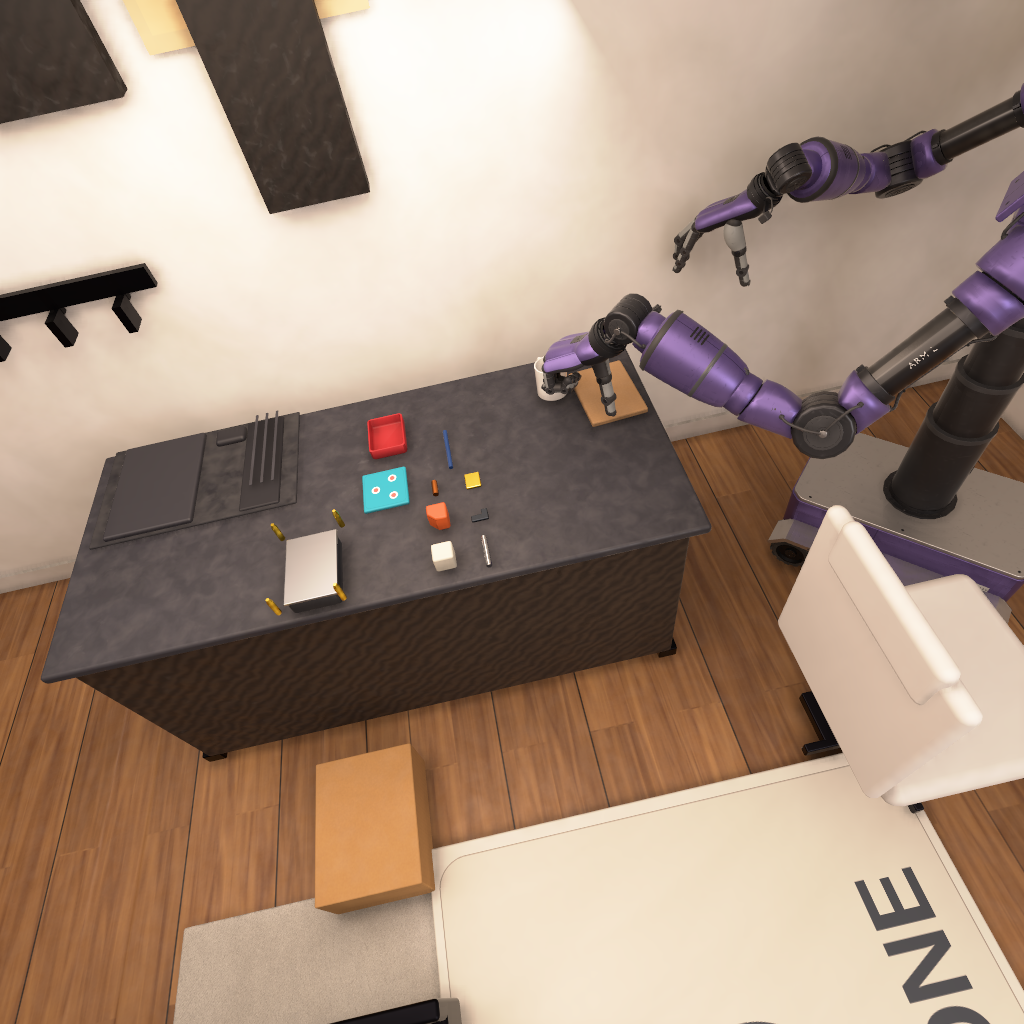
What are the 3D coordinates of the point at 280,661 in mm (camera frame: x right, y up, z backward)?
(-596, -385, -1619)

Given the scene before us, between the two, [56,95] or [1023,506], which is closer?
[56,95]

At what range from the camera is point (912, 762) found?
112.7 cm

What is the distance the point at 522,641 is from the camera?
1.784m

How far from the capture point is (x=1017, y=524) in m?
1.876

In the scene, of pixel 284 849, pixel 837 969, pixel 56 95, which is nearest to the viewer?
pixel 56 95

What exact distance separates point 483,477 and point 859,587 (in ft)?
2.943

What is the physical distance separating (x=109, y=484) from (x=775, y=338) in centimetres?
224.9

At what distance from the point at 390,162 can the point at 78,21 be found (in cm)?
66.1

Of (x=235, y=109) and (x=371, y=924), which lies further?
(x=371, y=924)

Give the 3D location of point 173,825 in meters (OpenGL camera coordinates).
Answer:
(-1.041, -0.965, -1.934)

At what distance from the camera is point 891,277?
2.188 meters

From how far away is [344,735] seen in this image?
2037 millimetres

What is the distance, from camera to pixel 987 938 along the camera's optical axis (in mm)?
1509

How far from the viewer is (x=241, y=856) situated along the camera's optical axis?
6.086 ft

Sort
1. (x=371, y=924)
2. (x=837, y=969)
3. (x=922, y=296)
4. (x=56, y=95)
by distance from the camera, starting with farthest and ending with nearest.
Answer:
1. (x=922, y=296)
2. (x=371, y=924)
3. (x=837, y=969)
4. (x=56, y=95)

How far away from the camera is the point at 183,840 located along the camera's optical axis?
1903 mm

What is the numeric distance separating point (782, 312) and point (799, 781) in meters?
1.537

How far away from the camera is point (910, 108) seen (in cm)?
174.5

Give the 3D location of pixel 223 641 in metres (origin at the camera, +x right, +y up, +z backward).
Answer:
(-0.670, -0.301, -1.459)

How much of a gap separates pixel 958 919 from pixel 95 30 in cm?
279.6

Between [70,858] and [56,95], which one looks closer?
[56,95]

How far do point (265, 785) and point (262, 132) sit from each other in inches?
71.71
